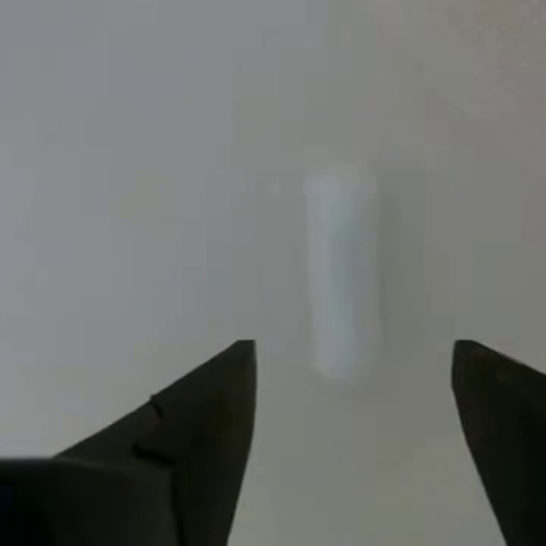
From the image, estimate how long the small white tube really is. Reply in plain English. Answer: Along its longest axis, the small white tube measures 89 mm.
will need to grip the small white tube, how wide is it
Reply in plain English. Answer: From the image, the width of the small white tube is estimated at 29 mm.
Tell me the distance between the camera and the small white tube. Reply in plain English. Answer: Seen from the camera, the small white tube lies at a depth of 203 mm.
